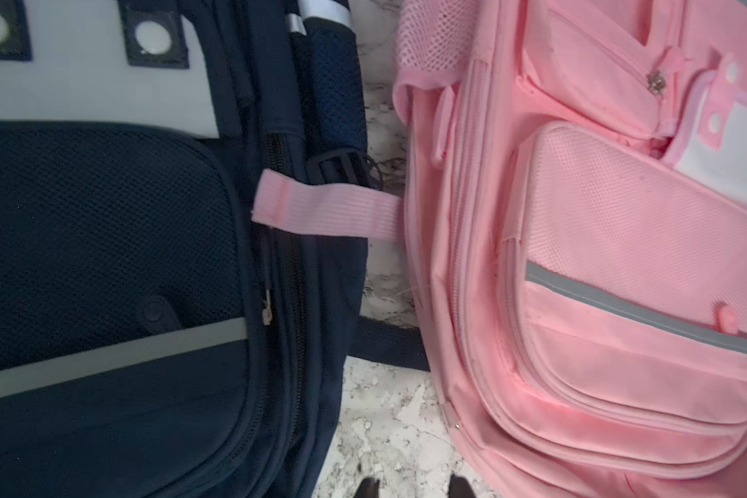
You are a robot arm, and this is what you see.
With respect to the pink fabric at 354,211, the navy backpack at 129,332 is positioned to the left in the frame.
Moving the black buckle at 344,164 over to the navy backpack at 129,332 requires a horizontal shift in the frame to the left.
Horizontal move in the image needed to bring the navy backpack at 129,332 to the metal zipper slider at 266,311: right.
